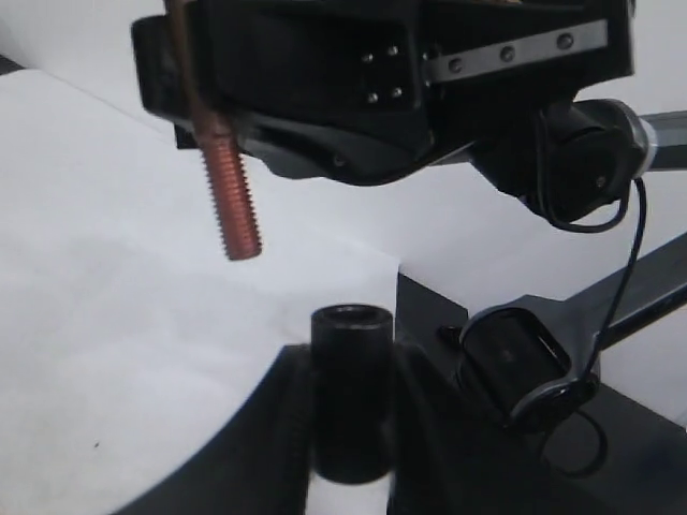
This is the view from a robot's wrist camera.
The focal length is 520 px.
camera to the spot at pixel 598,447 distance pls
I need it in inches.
26.2
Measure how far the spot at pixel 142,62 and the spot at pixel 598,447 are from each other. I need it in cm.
72.3
